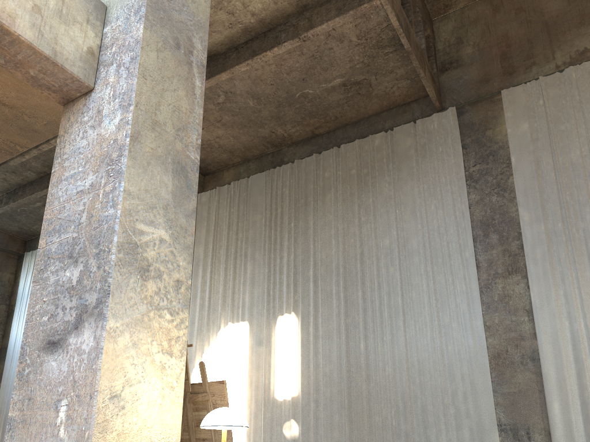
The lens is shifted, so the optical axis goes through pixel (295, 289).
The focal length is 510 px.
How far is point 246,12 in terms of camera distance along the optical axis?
32.5 ft

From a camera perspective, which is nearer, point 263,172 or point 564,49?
point 564,49

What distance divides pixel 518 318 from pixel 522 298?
0.39 meters

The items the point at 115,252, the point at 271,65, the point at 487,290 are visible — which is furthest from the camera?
the point at 271,65

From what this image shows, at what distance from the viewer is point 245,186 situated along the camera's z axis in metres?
14.3

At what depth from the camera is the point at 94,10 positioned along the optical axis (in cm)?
342

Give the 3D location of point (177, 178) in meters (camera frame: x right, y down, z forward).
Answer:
(-0.76, -0.71, 3.26)

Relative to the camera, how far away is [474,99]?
11.5m

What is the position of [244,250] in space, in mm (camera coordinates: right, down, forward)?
(-1357, -1060, 13626)

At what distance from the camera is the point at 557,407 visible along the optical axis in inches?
347

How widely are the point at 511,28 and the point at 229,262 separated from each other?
8.81 meters

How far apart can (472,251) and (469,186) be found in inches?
61.5

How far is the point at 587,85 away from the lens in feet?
33.0

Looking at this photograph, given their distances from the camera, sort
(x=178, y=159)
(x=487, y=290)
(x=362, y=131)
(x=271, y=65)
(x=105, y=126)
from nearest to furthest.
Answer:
(x=105, y=126)
(x=178, y=159)
(x=487, y=290)
(x=271, y=65)
(x=362, y=131)

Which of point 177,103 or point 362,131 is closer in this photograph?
point 177,103

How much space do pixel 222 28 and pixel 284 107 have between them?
272 cm

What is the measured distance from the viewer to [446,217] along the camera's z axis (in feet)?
35.8

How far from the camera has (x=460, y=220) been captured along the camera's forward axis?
10693 mm

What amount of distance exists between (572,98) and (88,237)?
1060cm

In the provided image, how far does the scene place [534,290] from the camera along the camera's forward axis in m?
9.52

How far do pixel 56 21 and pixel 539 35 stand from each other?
11208 mm

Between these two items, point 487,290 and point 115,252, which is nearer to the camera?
point 115,252

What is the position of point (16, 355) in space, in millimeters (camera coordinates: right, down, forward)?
(-9801, 2349, 17851)
